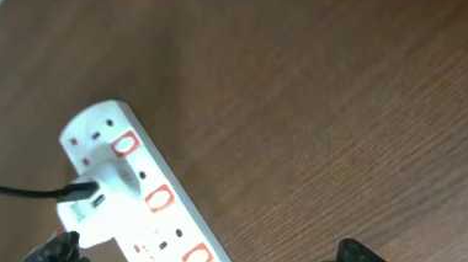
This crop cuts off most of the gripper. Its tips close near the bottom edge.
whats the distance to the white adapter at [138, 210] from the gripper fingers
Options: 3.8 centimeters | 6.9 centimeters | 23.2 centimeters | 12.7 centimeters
23.2 centimeters
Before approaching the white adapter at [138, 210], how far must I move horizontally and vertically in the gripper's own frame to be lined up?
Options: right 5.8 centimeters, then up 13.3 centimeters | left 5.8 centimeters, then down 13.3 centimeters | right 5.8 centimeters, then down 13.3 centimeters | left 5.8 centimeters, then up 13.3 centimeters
left 5.8 centimeters, then down 13.3 centimeters
